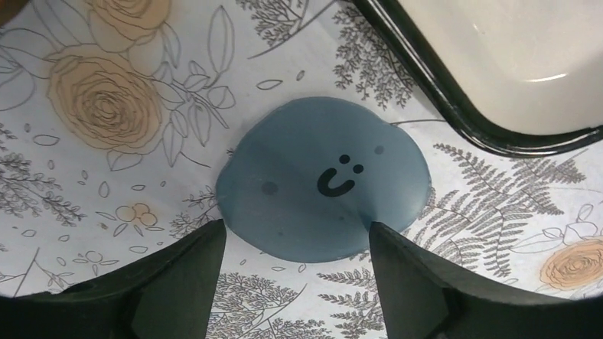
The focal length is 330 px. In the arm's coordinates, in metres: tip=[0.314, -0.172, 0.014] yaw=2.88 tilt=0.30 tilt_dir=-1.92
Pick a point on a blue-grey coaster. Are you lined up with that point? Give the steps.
Blue-grey coaster: at (324, 174)
Where the gripper would land: (295, 224)
Gap right in the picture ≈ 0.012 m
Gap up in the picture ≈ 0.028 m
Picture right, in the arm's axes = (cos(yaw), sin(yaw)) = (cos(2.88), sin(2.88)) = (-0.966, 0.259)
Picture up, in the arm's axes = (-sin(yaw), cos(yaw)) = (-0.259, -0.966)
Move = gap right × picture right + gap up × picture up = 0.012 × (-0.966, 0.259) + 0.028 × (-0.259, -0.966) = (-0.019, -0.024) m
Target = tip + move = (0.314, -0.172) + (-0.019, -0.024) = (0.295, -0.196) m
Distance to move = √((-0.019)² + (-0.024)²) = 0.031 m
Lined up (within 0.02 m)? 0.031 ≥ 0.02, so no
